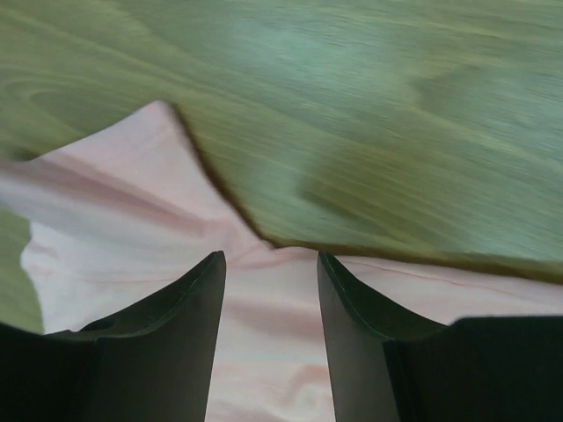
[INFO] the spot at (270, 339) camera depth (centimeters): 22.3
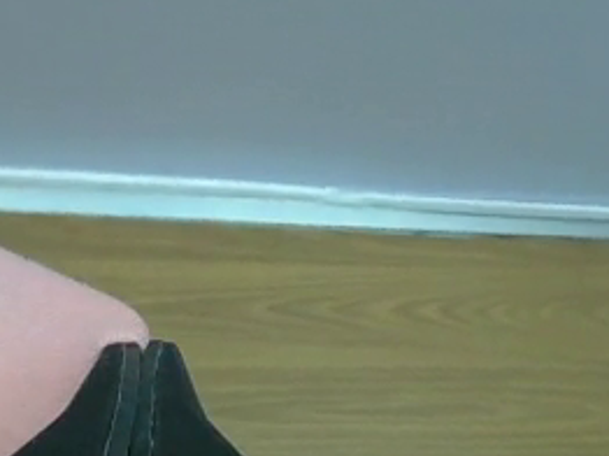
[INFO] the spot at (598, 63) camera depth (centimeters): 61.9
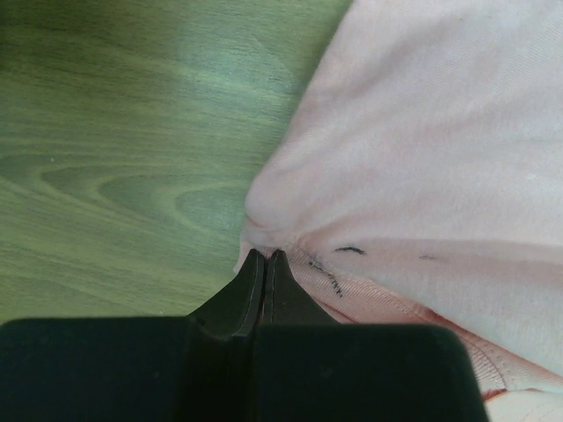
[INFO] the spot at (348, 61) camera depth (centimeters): 12.8
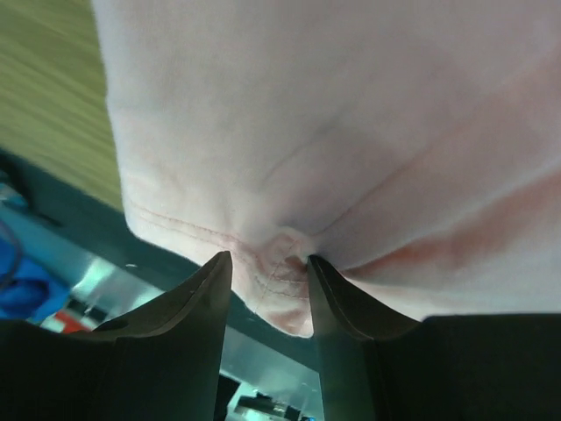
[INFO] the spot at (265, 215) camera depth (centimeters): 12.7
